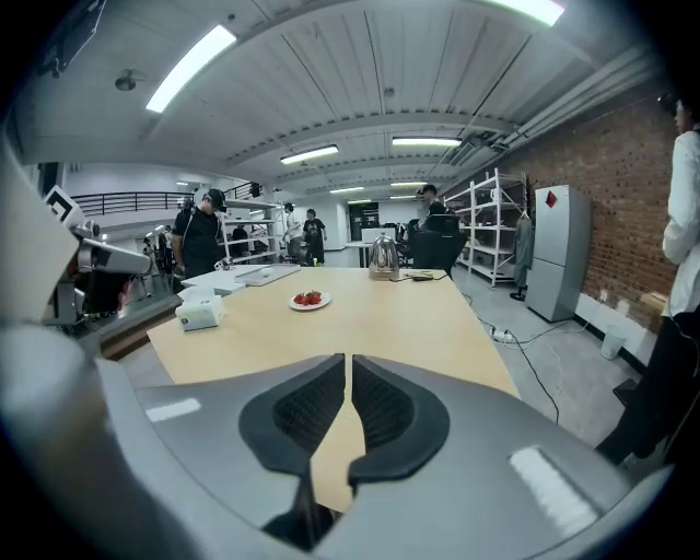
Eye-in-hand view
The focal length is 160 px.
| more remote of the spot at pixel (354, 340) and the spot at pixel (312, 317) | the spot at pixel (312, 317) |
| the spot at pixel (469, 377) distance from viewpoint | 22.2cm |
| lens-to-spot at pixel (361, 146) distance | 305.5cm |
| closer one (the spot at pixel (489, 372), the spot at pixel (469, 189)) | the spot at pixel (489, 372) |
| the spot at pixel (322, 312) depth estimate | 51.8cm |
